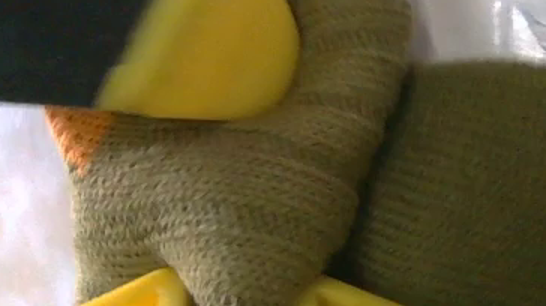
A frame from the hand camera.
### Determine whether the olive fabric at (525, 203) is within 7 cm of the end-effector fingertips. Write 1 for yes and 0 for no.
1

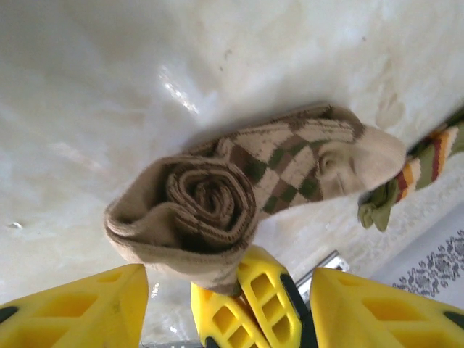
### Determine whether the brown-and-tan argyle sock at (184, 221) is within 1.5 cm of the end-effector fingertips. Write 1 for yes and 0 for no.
0

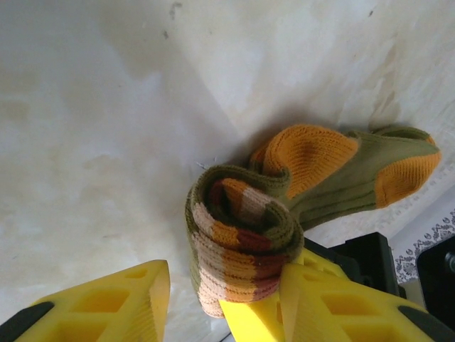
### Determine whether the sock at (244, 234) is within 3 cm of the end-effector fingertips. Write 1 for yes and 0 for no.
1

